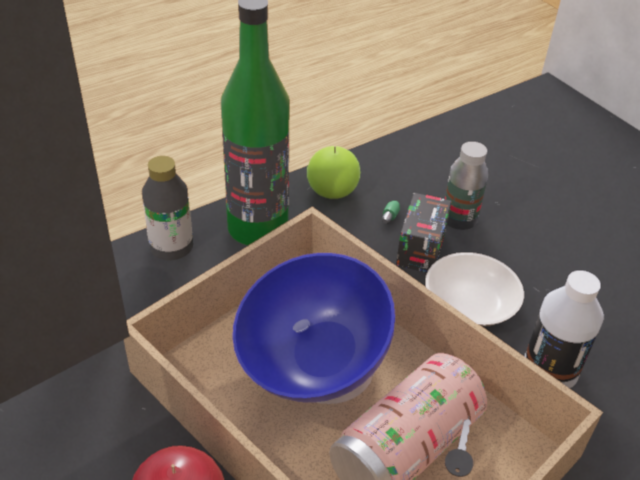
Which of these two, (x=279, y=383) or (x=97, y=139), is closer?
(x=279, y=383)

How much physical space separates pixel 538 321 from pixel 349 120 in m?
1.642

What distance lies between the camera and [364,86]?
2518 millimetres

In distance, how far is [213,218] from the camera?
1004mm

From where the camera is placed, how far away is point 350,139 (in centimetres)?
231.1

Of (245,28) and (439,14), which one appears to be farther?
(439,14)

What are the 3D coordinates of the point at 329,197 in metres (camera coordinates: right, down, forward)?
(0.012, -0.054, 1.022)

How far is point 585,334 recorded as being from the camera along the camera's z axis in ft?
2.522

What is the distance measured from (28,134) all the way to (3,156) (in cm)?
2.1

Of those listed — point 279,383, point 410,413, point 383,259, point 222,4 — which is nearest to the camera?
point 410,413

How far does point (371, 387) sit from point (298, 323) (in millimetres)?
100

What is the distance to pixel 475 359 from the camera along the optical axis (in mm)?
813

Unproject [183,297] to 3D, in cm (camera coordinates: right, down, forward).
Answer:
(-14.0, 5.9, 81.5)

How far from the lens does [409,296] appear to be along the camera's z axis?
2.772 ft

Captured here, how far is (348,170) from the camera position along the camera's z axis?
100.1 centimetres

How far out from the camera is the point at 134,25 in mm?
2741

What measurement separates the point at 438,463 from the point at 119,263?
435 millimetres
